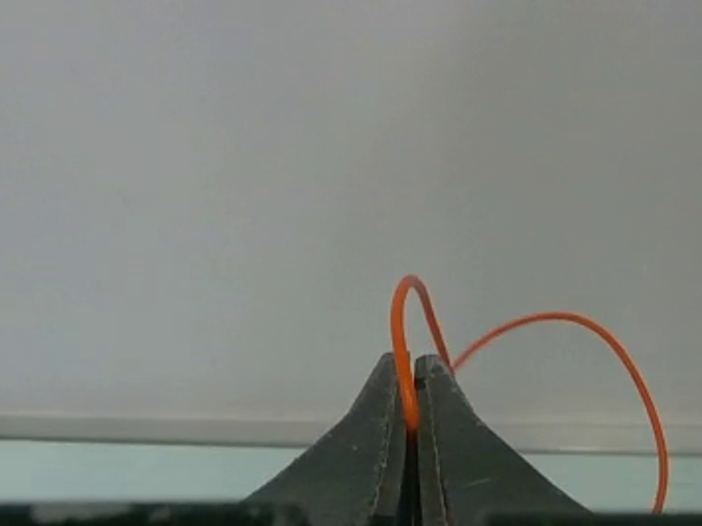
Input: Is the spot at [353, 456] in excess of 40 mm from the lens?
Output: yes
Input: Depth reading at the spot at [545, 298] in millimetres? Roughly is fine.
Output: about 483 mm
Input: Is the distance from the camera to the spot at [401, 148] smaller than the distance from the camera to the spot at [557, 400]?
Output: yes
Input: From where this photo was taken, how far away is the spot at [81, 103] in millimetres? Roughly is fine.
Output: about 455 mm
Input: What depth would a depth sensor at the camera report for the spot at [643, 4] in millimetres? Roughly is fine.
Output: about 332 mm
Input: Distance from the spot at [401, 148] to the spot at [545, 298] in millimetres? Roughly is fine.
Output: about 141 mm
